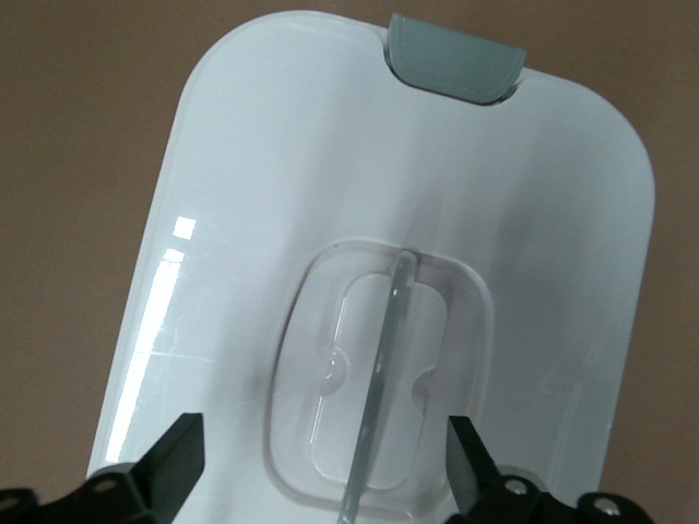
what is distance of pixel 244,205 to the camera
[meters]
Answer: About 0.195 m.
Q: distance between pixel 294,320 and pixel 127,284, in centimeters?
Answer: Approximately 21.2 cm.
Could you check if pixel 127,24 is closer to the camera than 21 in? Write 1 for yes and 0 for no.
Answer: 1
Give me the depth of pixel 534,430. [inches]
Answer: I'd estimate 8.1 in.
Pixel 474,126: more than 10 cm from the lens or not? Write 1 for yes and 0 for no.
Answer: 1
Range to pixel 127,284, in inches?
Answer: It's about 13.4 in away.
